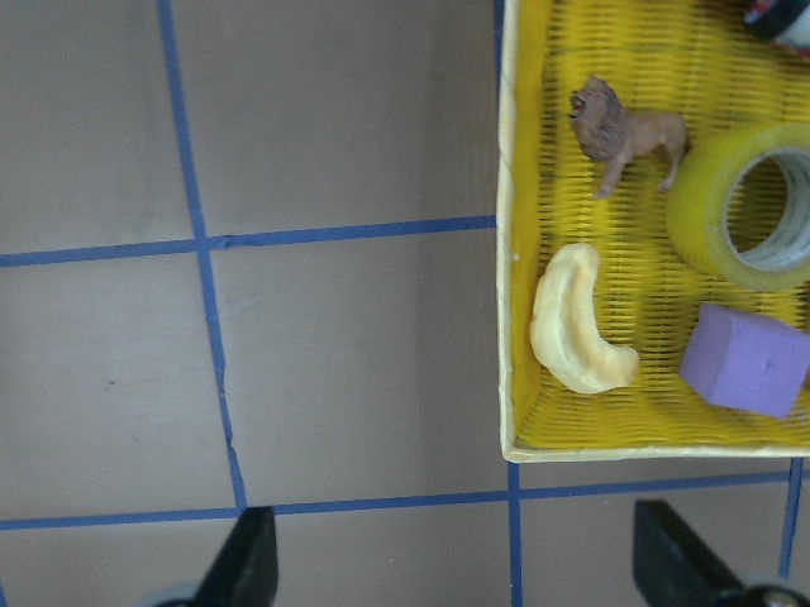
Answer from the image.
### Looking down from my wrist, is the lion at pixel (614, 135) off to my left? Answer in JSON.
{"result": false}

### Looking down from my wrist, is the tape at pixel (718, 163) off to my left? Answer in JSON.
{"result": false}

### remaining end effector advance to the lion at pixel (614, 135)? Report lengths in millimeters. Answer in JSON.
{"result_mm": 249}

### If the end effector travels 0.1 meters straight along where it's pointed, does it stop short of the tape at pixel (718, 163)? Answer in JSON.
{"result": true}

